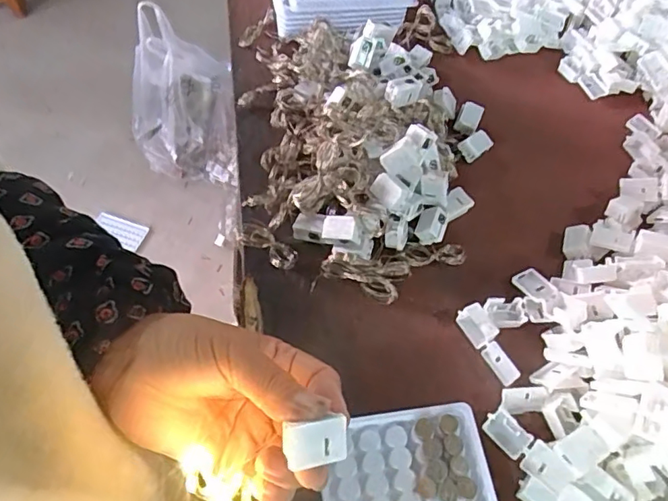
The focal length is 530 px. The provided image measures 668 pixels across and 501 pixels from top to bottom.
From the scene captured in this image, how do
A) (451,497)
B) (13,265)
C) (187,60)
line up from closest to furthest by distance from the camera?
(13,265)
(451,497)
(187,60)

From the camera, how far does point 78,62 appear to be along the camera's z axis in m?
1.55

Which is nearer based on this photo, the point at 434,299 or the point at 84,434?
the point at 84,434

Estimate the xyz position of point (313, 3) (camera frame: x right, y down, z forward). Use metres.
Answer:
(-0.020, -0.242, 0.506)

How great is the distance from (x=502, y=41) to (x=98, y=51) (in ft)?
4.74

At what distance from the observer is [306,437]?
0.23m

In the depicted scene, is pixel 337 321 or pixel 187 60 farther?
pixel 187 60

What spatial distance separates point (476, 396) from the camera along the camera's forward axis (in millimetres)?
347

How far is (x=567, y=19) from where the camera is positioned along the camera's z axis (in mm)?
529

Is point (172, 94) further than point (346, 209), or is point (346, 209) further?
point (172, 94)

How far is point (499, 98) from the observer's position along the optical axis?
19.61 inches

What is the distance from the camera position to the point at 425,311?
38.0 centimetres

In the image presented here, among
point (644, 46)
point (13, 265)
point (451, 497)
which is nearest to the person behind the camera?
point (13, 265)

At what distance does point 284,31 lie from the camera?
51.8cm

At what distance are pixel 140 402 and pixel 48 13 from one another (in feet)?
6.05

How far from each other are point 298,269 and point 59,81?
4.746 feet

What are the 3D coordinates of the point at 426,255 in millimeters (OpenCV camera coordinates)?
(70, 3, 399)

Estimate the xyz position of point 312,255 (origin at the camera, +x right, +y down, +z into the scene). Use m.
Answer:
(-0.016, 0.003, 0.401)

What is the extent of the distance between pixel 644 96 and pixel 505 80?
0.13 meters

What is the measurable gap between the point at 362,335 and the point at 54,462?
0.634 ft

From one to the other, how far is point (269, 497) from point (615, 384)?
0.686ft

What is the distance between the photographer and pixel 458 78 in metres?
0.51

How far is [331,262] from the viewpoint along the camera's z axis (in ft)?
1.27
